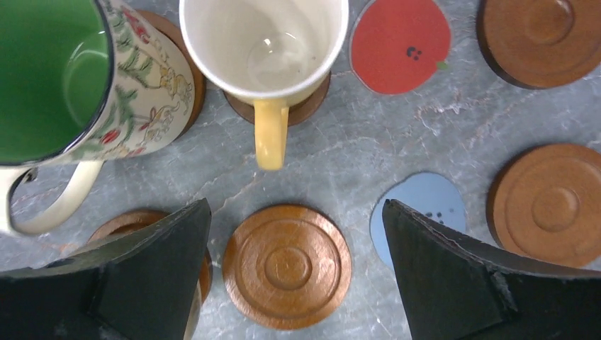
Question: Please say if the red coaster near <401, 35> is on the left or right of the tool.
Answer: From what I can see, right.

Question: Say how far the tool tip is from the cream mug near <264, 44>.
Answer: The gap is 0.147 meters.

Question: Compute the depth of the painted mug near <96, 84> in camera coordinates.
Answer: About 0.230 meters.

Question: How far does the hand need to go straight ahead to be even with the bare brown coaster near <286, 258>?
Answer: Something like 0.026 meters.

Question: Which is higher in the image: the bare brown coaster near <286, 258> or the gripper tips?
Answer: The gripper tips are higher in the image.

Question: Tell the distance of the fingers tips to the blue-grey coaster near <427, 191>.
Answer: About 0.157 meters straight-line.

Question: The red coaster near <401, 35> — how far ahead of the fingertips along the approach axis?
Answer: Roughly 0.162 meters ahead of the tips.

